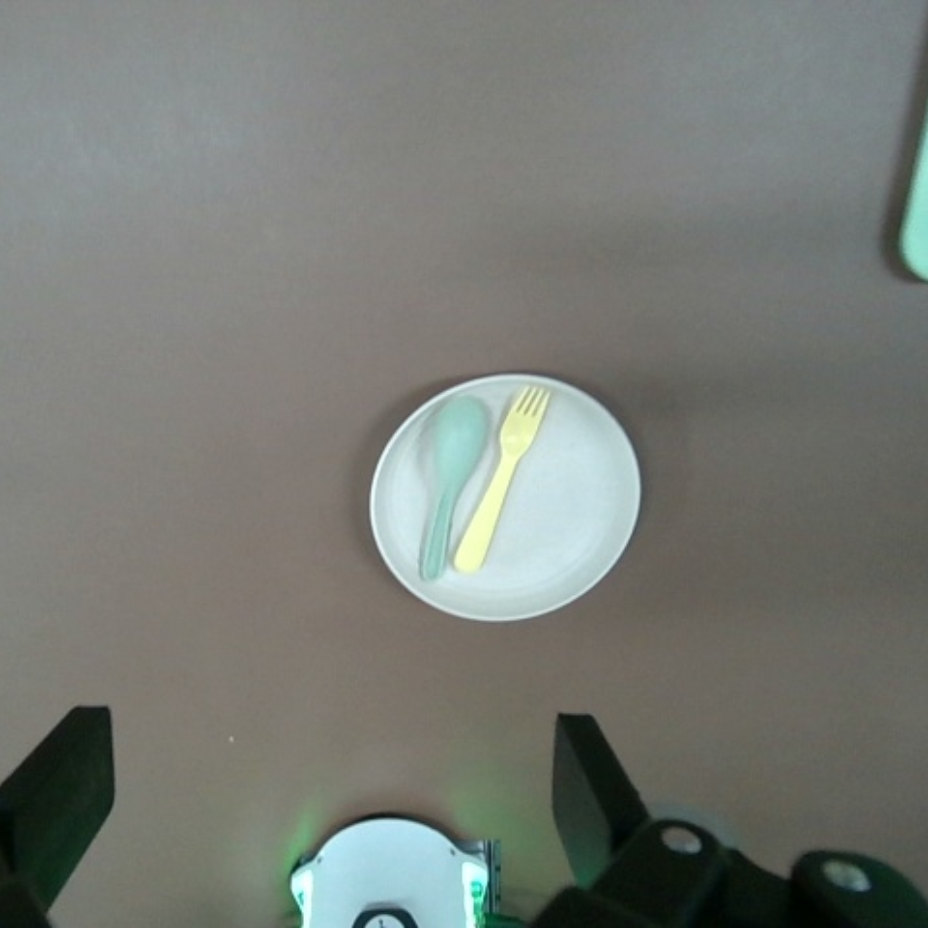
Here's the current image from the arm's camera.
Measured along the approach axis, the fingertips are short of the fork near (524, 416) by 0.390m.
Measured along the approach axis, the fingertips are short of the spoon by 0.382m.
Measured along the approach axis, the fingertips are short of the plate near (563, 532) by 0.420m.
You point straight at the fork after moving 0.113m right and 0.069m up.
